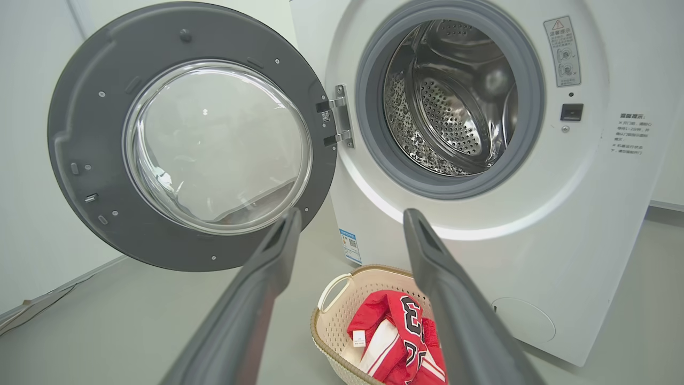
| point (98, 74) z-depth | 0.337 metres. |
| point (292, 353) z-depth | 0.662 metres. |
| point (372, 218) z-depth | 0.653 metres. |
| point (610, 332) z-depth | 0.522 metres. |
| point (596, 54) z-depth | 0.277 metres. |
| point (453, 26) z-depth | 0.389 metres. |
